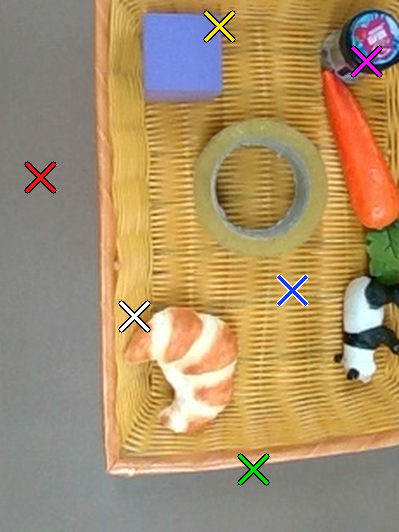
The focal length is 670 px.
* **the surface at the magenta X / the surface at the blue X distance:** 21 cm
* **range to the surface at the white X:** 57 cm
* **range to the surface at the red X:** 58 cm
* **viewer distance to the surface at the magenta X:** 49 cm
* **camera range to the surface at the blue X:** 60 cm
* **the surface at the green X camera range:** 62 cm
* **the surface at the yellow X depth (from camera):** 51 cm
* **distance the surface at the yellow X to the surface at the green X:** 38 cm
